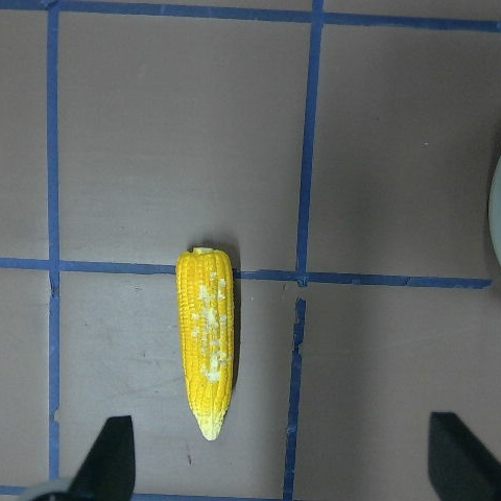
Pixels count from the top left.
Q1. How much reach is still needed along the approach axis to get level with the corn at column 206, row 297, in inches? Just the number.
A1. 10.2

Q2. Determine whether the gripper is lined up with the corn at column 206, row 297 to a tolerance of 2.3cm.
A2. No.

